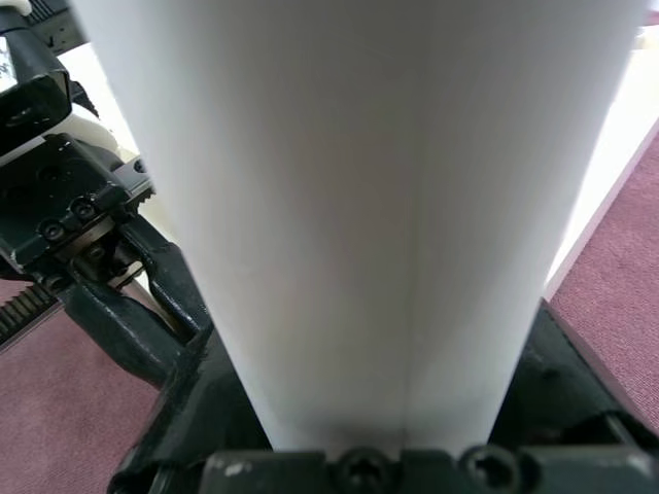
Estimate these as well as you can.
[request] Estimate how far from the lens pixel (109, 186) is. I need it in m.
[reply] 0.128 m.
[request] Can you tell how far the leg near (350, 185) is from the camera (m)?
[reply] 0.050 m.
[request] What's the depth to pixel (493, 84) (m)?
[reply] 0.045 m.
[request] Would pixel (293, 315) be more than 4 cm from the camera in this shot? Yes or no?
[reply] Yes.
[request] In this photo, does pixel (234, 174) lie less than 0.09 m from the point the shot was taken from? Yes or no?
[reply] Yes.
